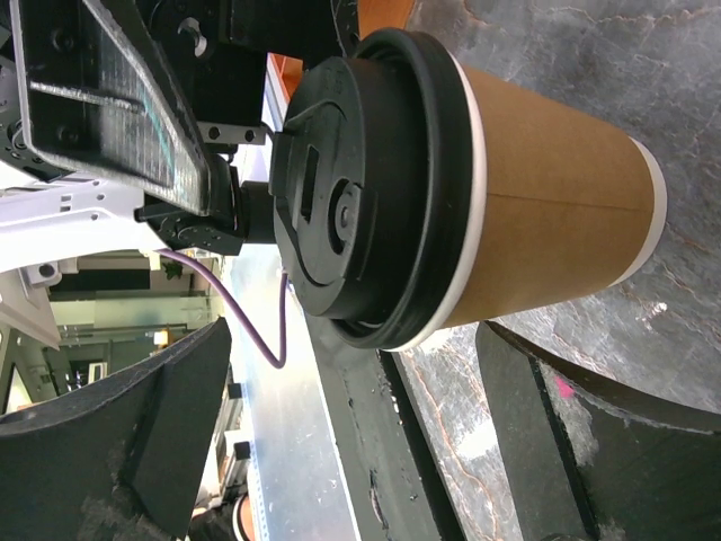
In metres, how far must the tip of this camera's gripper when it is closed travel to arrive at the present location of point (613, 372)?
0.098

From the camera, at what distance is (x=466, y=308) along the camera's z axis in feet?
0.364

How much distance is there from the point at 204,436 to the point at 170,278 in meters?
6.269

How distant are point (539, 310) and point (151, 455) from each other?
0.159 metres

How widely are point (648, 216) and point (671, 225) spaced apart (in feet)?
0.053

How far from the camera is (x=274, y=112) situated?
0.557 metres

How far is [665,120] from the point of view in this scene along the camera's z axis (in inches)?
5.64

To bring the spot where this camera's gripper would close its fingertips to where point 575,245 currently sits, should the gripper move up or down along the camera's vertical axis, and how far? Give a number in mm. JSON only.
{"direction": "up", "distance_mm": 28}

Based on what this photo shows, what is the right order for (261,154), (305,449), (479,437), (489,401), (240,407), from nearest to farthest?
(489,401) < (479,437) < (305,449) < (261,154) < (240,407)

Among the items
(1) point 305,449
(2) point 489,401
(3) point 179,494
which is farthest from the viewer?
(1) point 305,449

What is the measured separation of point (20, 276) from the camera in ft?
2.507

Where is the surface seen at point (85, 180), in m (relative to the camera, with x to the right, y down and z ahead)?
(-0.245, -0.081, 0.391)

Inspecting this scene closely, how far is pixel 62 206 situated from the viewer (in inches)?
14.75

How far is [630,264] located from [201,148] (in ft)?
0.444

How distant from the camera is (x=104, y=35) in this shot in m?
0.135

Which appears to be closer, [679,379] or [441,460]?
[679,379]

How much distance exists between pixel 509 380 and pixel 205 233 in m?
0.326

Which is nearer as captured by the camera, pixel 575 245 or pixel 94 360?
pixel 575 245

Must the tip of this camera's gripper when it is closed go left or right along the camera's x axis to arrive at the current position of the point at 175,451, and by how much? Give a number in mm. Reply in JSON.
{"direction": "left", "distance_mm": 42}

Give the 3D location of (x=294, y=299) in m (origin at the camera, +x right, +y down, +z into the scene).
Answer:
(-0.073, 0.032, 0.507)

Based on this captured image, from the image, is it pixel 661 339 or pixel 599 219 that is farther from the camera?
pixel 661 339

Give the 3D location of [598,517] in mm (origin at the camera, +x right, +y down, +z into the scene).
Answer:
(42, 43, 77)

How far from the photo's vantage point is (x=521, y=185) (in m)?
0.104

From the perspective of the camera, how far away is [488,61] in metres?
0.218

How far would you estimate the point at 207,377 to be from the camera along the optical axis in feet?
0.419

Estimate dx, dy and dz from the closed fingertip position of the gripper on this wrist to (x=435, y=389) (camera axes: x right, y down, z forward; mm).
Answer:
(48, 50, 114)

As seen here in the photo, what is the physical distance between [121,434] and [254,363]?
0.643 m
